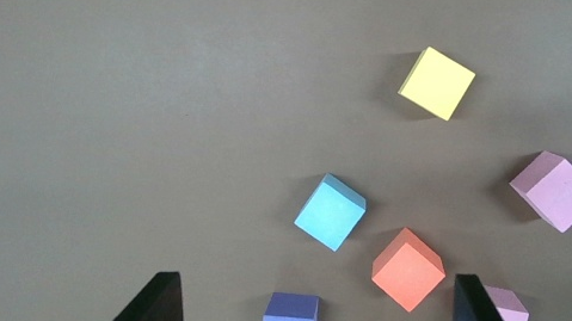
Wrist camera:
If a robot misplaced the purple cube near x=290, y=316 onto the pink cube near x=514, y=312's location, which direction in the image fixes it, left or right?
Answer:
left
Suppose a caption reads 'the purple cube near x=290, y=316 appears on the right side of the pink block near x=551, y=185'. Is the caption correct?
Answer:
no
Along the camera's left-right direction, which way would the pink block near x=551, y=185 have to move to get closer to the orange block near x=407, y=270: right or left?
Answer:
left
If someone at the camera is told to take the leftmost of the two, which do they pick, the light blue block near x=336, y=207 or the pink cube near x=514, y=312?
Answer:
the light blue block
